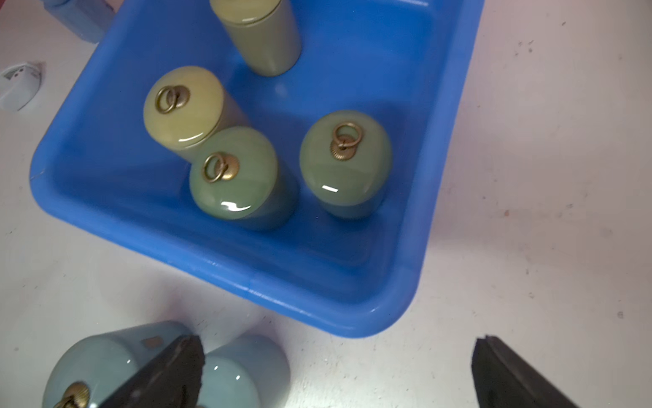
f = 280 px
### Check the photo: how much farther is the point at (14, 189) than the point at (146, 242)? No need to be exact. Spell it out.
nineteen centimetres

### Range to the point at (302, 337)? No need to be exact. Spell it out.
thirty centimetres

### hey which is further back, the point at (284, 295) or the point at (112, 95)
the point at (112, 95)

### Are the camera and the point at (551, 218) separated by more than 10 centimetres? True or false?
true

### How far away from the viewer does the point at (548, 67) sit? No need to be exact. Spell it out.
thirty-two centimetres

